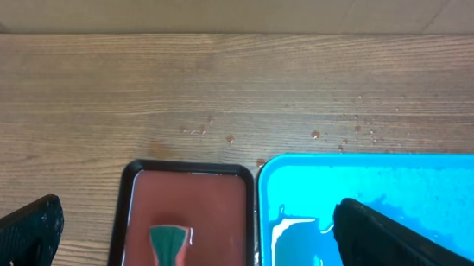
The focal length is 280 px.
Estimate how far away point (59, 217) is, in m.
0.095
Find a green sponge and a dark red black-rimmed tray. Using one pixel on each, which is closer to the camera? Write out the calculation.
Green sponge: pixel (169, 243), depth: about 37.1 cm
Dark red black-rimmed tray: pixel (190, 184), depth: about 42.3 cm
Comparison: 37.1 < 42.3
Closer: green sponge
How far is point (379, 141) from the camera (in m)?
0.432
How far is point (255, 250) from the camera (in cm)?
37.8
